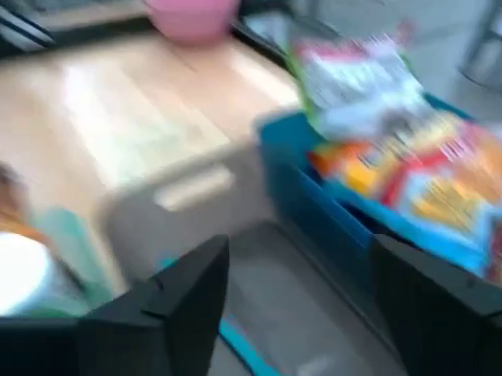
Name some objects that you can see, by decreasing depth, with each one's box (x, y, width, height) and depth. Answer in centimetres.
1. colorful snack bag: [290, 36, 140, 105], 29.0 cm
2. gray plastic tray: [104, 147, 300, 229], 24.2 cm
3. green translucent plastic object: [25, 208, 90, 108], 21.0 cm

